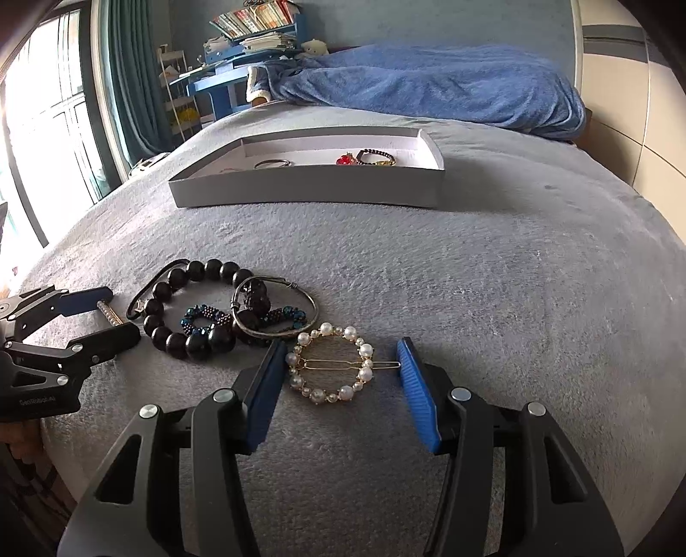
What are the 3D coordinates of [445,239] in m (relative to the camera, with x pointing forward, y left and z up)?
(0.183, -0.079, 0.031)

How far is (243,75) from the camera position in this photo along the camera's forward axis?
44.03 inches

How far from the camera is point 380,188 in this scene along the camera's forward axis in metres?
0.214

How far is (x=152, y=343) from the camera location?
127 millimetres

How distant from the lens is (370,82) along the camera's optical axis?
2.634ft

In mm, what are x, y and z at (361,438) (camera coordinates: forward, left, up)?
(90, -9, -61)

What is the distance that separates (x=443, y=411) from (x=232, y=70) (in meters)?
1.793

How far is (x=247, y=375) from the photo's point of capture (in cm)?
8.4

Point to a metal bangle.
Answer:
(275, 311)

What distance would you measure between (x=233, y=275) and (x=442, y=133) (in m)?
0.529

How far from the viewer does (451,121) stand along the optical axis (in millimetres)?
639

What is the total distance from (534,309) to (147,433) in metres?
0.190

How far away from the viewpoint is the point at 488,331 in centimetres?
12.2

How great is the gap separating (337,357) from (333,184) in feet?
0.519

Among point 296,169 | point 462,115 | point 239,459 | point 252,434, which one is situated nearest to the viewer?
point 252,434

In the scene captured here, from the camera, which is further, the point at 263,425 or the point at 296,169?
the point at 296,169

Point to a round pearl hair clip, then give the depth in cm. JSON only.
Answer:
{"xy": [332, 369], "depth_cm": 11.1}

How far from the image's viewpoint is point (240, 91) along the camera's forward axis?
158.0 centimetres

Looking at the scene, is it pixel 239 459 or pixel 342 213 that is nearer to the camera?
pixel 239 459
